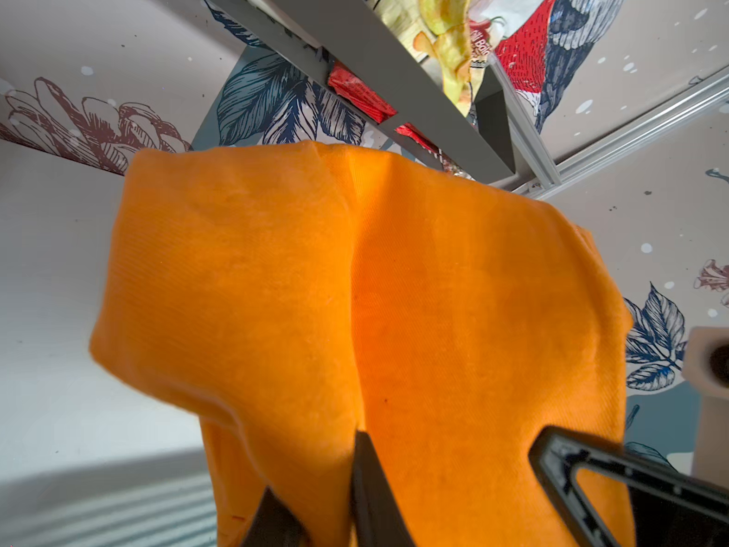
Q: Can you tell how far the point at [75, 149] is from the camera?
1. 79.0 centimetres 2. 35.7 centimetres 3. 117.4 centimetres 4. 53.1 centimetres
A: 2. 35.7 centimetres
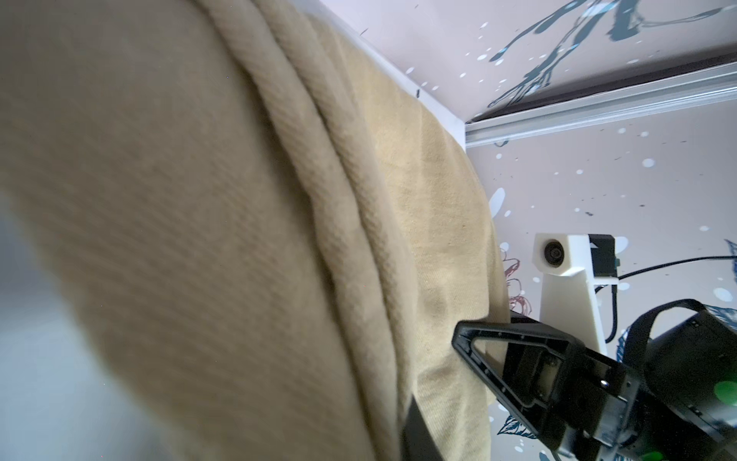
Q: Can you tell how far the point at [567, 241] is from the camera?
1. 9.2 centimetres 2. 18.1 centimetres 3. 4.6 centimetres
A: 2. 18.1 centimetres
